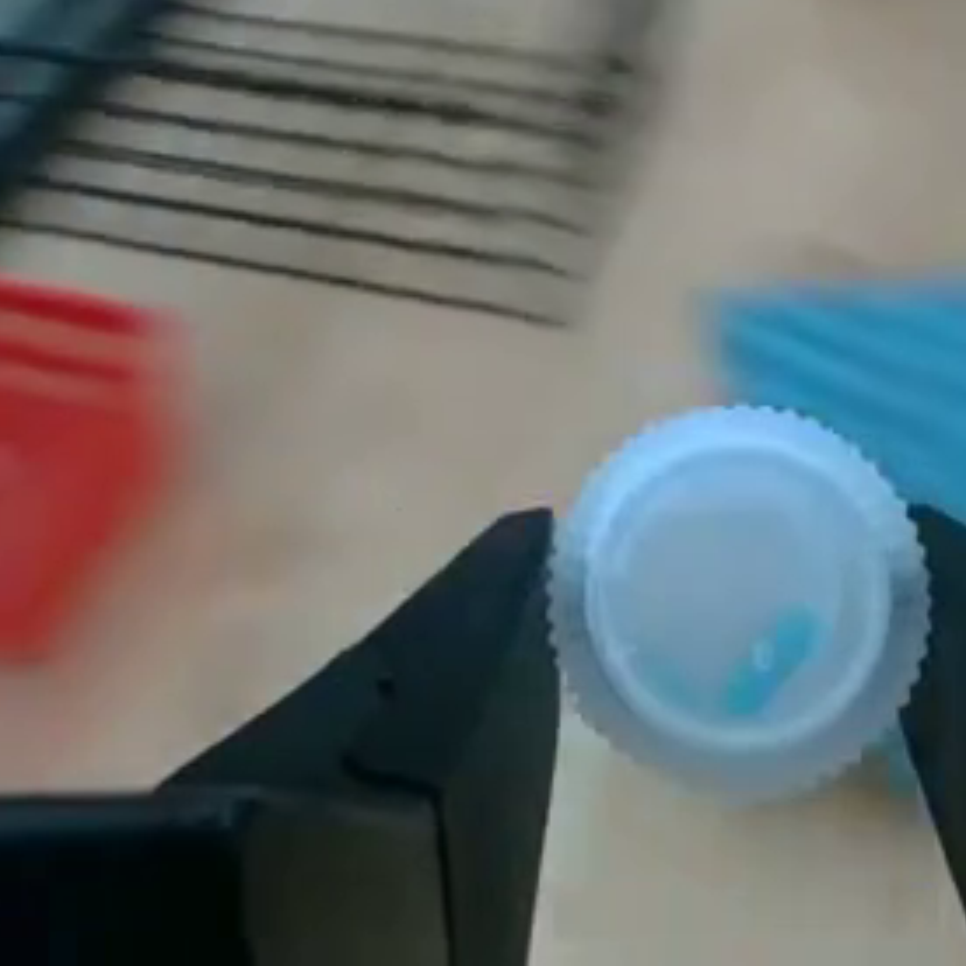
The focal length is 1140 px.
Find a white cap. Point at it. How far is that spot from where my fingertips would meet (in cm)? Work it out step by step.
Where the fingertips would meet: pixel (723, 545), depth ≈ 11.0 cm
White cap: pixel (736, 579), depth ≈ 9.1 cm
Ahead = object depth - fingertip depth = 9.1 - 11.0 = -1.9 cm
Right of the fingertips ≈ -0.1 cm
Down from the fingertips ≈ 0.0 cm
Straight-line distance = sqrt(ahead^2 + right^2 + down^2) = sqrt((-1.9)^2 + (-0.1)^2 + 0.0^2) = 1.9 cm
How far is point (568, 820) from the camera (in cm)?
30.7
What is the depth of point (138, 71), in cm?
52.9
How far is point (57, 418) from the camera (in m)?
0.39
